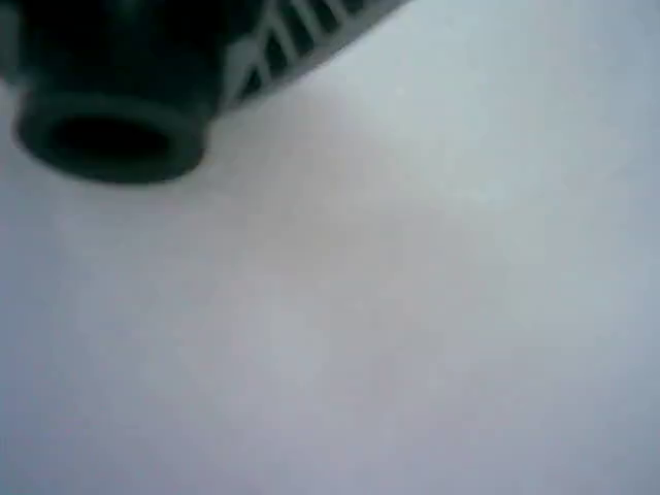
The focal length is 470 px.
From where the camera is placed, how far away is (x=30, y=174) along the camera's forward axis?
5.04 inches

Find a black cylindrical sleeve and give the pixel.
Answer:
[108, 128]

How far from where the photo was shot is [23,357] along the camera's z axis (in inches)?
5.63

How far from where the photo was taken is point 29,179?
0.128 m
